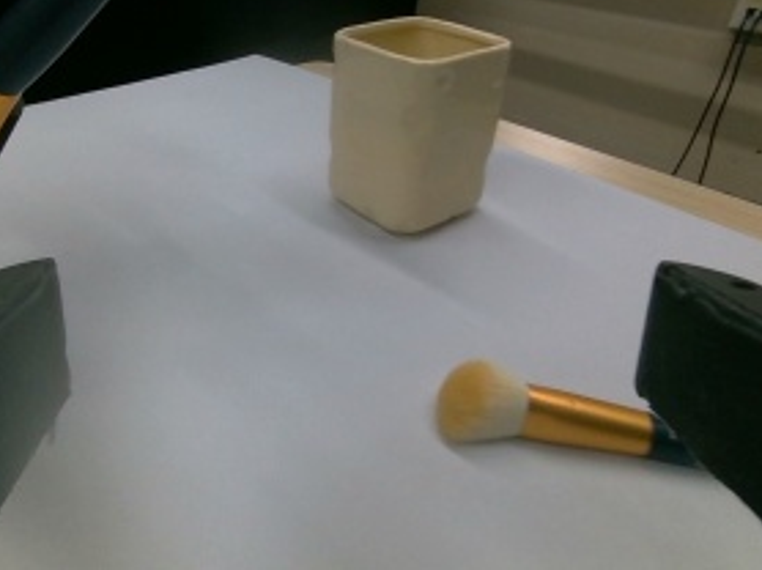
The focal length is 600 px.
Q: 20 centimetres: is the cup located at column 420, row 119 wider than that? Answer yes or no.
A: No.
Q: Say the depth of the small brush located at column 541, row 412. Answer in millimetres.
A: 228 millimetres.
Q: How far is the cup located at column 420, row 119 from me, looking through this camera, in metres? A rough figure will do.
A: 0.32 metres.
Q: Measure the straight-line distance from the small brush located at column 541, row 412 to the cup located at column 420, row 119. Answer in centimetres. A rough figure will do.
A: 16 centimetres.
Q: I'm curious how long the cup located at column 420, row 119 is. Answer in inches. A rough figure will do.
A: 5 inches.
